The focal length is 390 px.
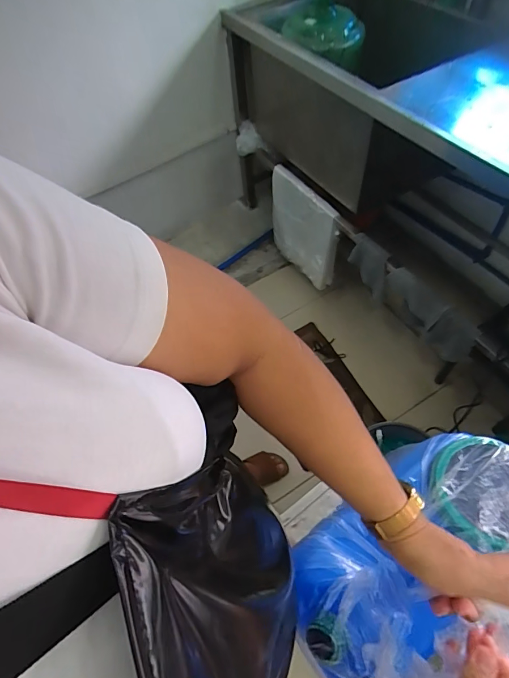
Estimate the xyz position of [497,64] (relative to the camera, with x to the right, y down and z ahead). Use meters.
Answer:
(0.640, -0.720, 1.021)

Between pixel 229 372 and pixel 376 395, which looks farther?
pixel 376 395

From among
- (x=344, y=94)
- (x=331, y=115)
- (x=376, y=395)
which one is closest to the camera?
(x=344, y=94)

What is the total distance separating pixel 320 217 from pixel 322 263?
0.185 meters

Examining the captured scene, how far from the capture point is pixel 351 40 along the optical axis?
1130mm

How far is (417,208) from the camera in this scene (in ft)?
4.921

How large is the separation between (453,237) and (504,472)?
1.361 metres

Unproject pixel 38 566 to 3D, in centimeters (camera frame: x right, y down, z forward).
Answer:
(-7.9, 8.4, 14.4)

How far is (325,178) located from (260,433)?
2.852ft

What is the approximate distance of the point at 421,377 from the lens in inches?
58.15

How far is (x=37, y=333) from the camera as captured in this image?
6.26 inches

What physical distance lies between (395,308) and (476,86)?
63.7 centimetres

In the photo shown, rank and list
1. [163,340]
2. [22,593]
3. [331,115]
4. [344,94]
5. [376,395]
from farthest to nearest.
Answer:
1. [376,395]
2. [331,115]
3. [344,94]
4. [163,340]
5. [22,593]

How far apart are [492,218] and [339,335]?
0.709 m

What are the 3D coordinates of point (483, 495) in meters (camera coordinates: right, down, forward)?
(0.250, 0.171, 0.424)

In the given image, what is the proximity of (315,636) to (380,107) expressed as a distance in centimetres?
107.6

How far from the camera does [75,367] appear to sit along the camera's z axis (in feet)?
0.543

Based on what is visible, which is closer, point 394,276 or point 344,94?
point 344,94

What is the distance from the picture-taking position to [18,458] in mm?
142

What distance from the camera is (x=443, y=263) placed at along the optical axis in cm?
163.8

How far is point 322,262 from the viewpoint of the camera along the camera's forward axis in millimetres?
1417

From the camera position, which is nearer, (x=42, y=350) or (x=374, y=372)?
(x=42, y=350)

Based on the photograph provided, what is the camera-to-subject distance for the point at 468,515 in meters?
0.413
